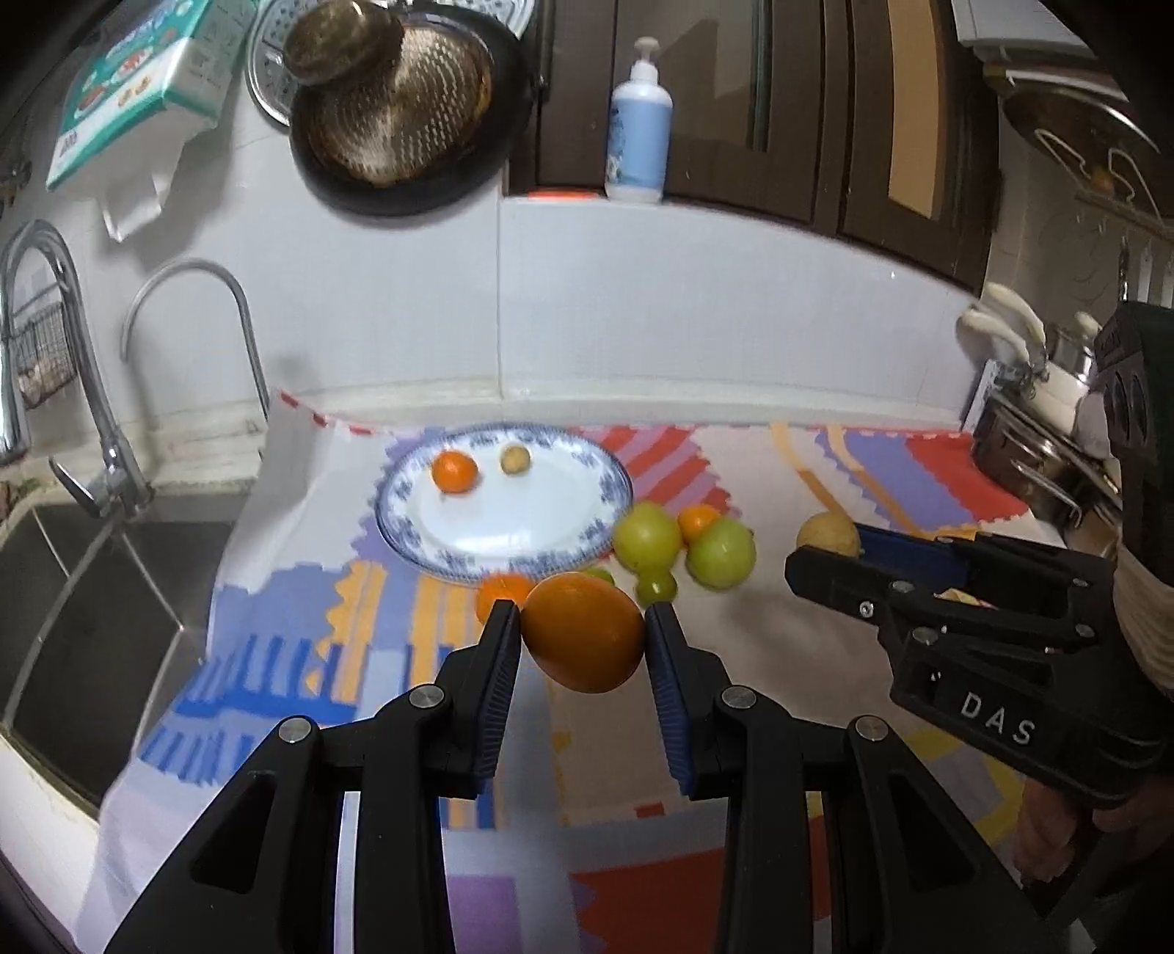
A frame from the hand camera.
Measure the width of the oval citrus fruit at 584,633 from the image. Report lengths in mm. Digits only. 34
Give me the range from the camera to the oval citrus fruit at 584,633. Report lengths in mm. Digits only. 105
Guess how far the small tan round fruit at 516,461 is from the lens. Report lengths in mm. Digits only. 401
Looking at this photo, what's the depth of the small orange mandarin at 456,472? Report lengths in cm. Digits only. 36.4
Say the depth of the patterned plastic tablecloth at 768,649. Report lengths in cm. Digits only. 26.8
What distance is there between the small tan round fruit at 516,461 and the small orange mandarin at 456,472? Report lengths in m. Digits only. 0.060
